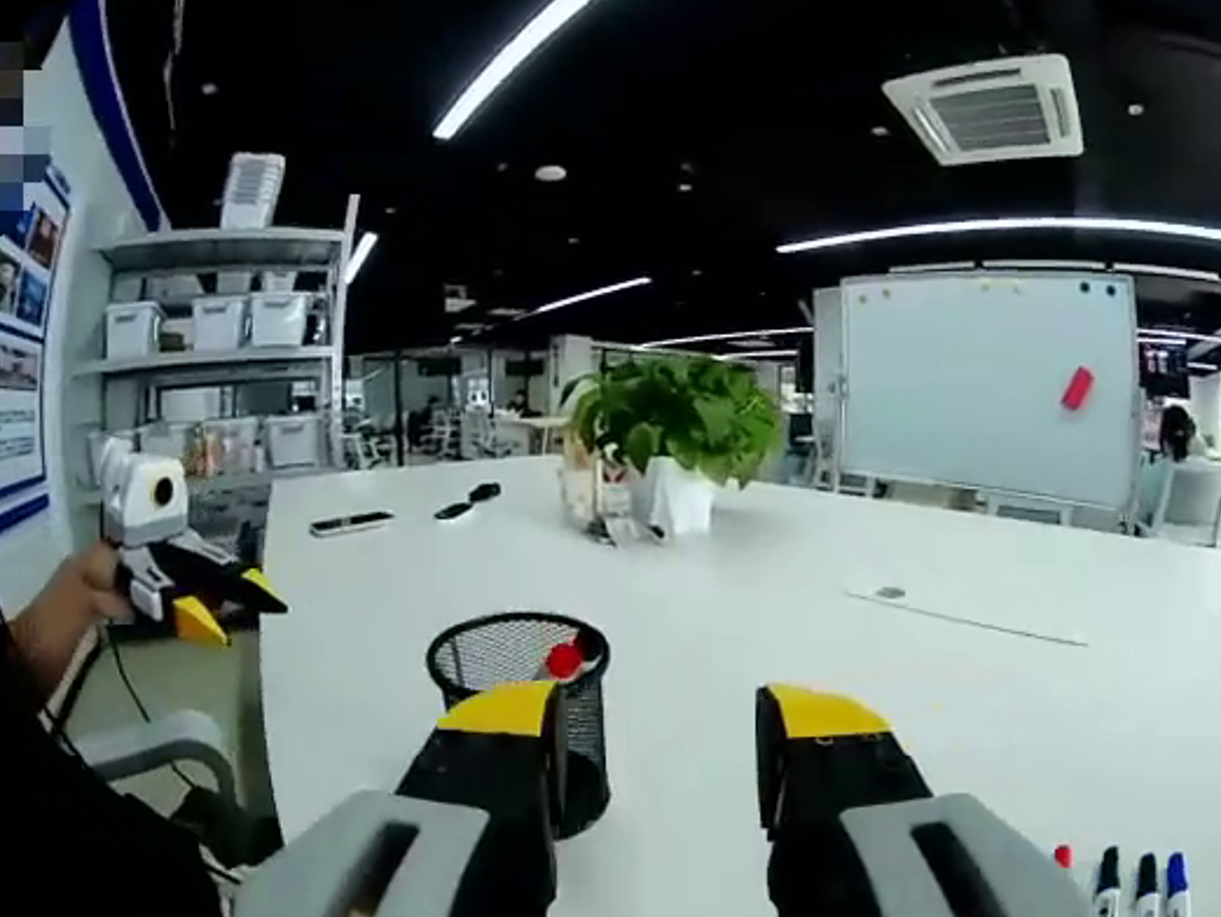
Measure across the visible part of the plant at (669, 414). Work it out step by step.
True span ≈ 16.0 cm
Edge pixels: (663, 456), (678, 358)
Span in the image = √((678 - 663)² + (456 - 358)²) = 99 px
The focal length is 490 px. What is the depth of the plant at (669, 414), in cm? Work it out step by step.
Depth = focal length · true span / span in the image = 490 · 16.0 / 99 = 79.2 cm
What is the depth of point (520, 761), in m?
0.070
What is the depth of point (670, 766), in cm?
25.9
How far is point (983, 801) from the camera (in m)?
0.180
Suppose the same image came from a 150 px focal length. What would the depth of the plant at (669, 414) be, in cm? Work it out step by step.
Depth = focal length · true span / span in the image = 150 · 16.0 / 99 = 24.2 cm
